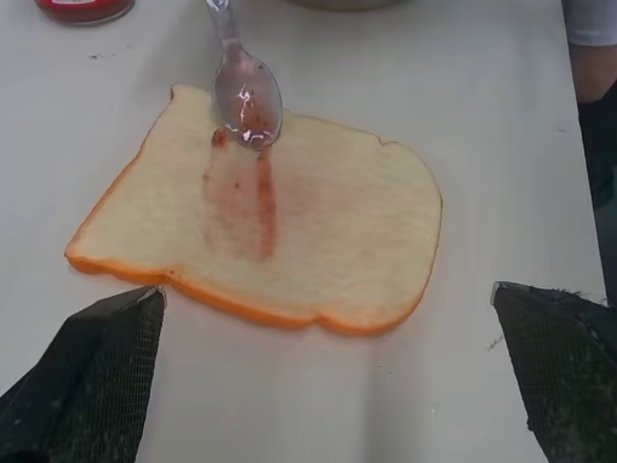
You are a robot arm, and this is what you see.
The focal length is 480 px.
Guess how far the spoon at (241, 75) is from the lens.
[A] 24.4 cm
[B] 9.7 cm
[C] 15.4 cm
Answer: [A]
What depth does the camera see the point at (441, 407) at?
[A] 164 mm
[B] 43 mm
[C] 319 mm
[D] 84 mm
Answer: [A]
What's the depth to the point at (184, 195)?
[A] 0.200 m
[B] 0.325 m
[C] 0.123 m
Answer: [A]
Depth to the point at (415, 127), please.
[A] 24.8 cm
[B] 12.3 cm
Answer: [A]
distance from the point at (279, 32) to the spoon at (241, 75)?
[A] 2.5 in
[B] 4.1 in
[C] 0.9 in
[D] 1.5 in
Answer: [A]
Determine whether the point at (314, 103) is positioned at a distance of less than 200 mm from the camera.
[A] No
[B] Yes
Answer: [A]
